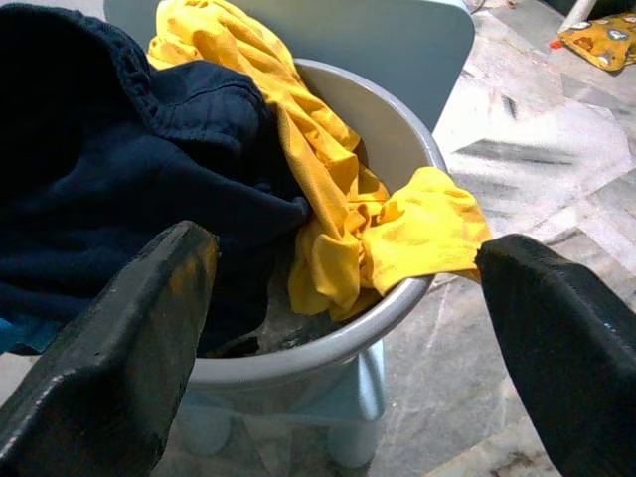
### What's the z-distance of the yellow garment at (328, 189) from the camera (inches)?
11.8

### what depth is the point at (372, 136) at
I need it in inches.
15.6

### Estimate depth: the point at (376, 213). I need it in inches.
14.9

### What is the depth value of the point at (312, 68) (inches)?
15.5

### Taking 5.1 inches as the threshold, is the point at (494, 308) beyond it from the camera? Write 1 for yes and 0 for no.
0

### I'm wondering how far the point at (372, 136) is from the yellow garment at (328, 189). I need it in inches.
4.9

